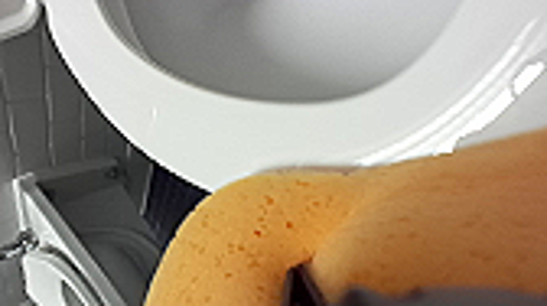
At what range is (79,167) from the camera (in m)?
0.843

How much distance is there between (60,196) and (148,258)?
31.6 centimetres

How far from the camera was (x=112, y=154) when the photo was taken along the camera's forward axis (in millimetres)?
929

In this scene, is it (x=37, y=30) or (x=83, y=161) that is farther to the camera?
(x=83, y=161)

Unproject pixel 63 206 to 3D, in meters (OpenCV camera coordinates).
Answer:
(-0.615, 0.156, 0.859)

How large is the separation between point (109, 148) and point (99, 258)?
1.165 feet

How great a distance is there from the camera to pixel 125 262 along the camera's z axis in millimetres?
724

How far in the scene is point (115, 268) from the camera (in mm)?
694

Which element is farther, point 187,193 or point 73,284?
point 187,193

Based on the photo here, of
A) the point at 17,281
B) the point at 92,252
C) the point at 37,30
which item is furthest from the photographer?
the point at 17,281

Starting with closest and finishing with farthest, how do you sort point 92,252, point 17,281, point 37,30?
point 37,30 → point 92,252 → point 17,281

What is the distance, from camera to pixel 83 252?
2.150 ft

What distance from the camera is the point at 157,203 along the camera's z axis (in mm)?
1215

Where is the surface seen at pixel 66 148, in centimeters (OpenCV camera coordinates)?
(-55.5, -2.1, 78.9)

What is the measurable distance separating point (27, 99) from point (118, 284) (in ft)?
1.551

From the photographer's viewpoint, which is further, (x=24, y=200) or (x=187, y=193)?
(x=187, y=193)

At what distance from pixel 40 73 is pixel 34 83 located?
2.7cm

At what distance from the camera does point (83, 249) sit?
0.660 meters

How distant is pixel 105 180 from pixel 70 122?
0.253 meters

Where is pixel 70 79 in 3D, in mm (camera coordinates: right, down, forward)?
(-472, -183, 682)

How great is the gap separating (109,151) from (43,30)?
1.346 feet

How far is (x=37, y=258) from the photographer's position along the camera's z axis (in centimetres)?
66.1

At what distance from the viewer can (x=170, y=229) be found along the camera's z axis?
3.902 feet
